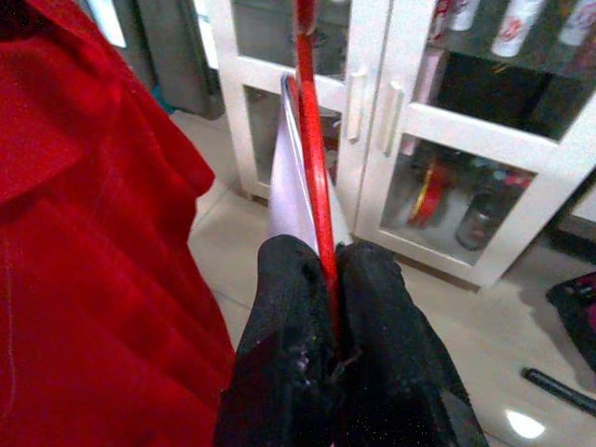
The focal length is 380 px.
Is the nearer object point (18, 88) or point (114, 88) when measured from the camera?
point (18, 88)

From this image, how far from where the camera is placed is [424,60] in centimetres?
59.8

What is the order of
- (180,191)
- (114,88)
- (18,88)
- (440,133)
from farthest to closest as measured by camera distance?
1. (440,133)
2. (180,191)
3. (114,88)
4. (18,88)

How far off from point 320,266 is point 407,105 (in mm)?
631

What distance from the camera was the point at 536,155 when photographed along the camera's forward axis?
59.6 cm

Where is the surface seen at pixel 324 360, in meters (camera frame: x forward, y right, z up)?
(0.063, 0.005, -0.023)

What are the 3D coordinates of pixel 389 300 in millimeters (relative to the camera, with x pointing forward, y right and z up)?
(71, 18, -15)

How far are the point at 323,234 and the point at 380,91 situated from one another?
2.052ft

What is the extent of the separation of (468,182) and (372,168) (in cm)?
20.6

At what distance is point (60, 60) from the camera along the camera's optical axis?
6.64 inches

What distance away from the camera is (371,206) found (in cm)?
88.2

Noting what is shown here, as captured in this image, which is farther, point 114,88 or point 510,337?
point 510,337

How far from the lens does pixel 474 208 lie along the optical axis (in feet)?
2.759

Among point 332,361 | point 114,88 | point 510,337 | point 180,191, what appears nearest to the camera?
point 332,361

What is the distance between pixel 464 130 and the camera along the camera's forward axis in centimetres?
63.0

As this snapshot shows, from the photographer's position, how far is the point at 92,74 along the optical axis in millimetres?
184

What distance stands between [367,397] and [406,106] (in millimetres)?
657

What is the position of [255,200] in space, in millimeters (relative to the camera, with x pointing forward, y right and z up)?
(1139, -122, 61)

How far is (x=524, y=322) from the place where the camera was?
88.4cm

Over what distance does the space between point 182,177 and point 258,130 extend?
1.808ft

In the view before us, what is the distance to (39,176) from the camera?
150 millimetres
